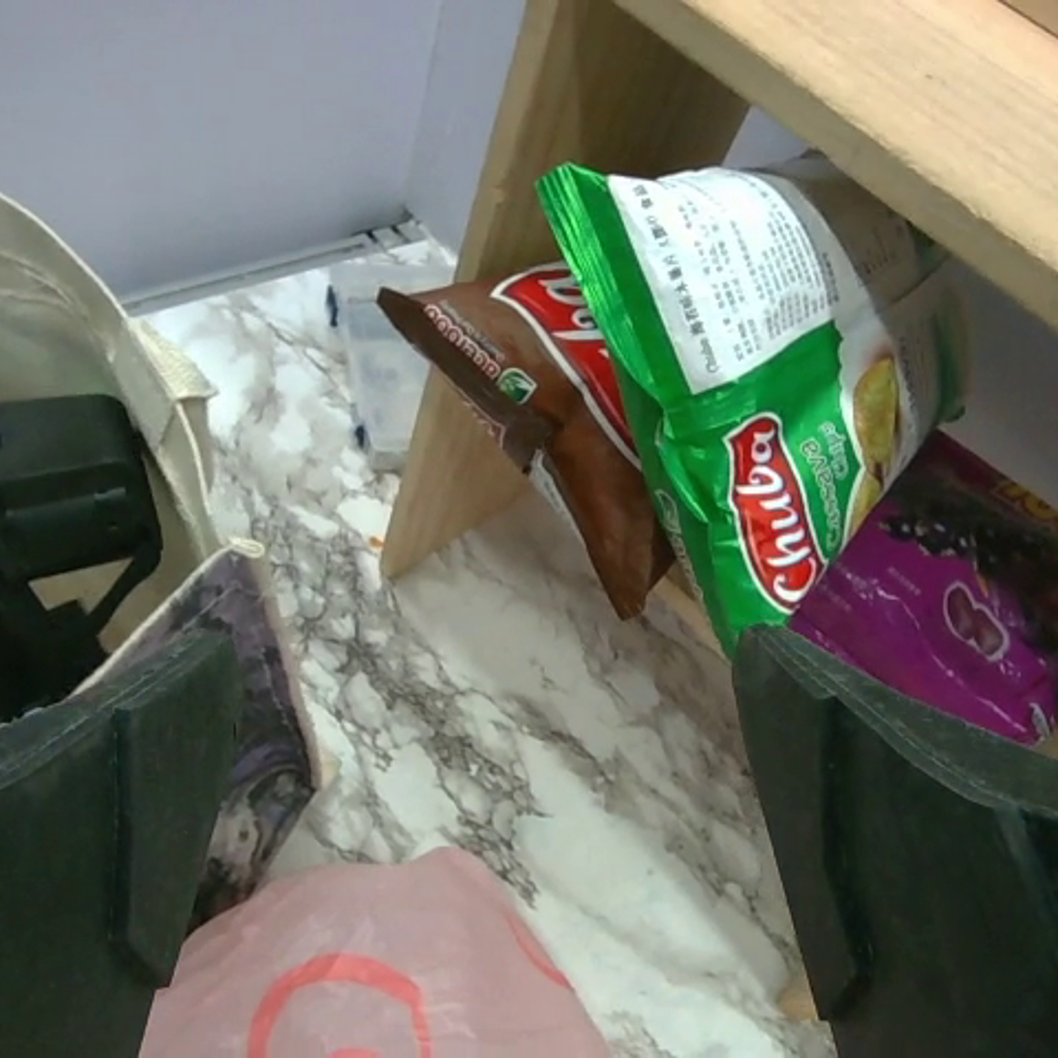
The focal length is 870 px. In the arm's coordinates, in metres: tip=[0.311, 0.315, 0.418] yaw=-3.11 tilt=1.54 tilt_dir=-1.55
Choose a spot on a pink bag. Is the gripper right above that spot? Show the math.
Pink bag: at (353, 959)
Going straight down, the gripper lands at: (332, 969)
Error right in the image ≈ 0.008 m
Error up in the image ≈ 0.005 m
Image right, in the arm's axes = (cos(yaw), sin(yaw)) = (cos(-3.11), sin(-3.11)) = (-1.000, -0.032)
Image up, in the arm's axes = (-sin(yaw), cos(yaw)) = (0.032, -1.000)
Move = error right × image right + error up × image up = 0.008 × (-1.000, -0.032) + 0.005 × (0.032, -1.000) = (-0.008, -0.005) m
Target = tip + move = (0.311, 0.315) + (-0.008, -0.005) = (0.303, 0.310) m
Distance to move = √((-0.008)² + (-0.005)²) = 0.009 m
Lined up (within 0.02 m)? 0.009 < 0.02, so yes
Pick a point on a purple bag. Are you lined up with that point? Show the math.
Purple bag: at (966, 596)
Going straight down, the gripper lands at: (332, 969)
Error right in the image ≈ 0.235 m
Error up in the image ≈ 0.128 m
Image right, in the arm's axes = (cos(yaw), sin(yaw)) = (cos(-3.11), sin(-3.11)) = (-1.000, -0.032)
Image up, in the arm's axes = (-sin(yaw), cos(yaw)) = (0.032, -1.000)
Move = error right × image right + error up × image up = 0.235 × (-1.000, -0.032) + 0.128 × (0.032, -1.000) = (-0.231, -0.136) m
Target = tip + move = (0.311, 0.315) + (-0.231, -0.136) = (0.080, 0.179) m
Distance to move = √((-0.231)² + (-0.136)²) = 0.268 m
Lined up (within 0.02 m)? 0.268 ≥ 0.02, so no
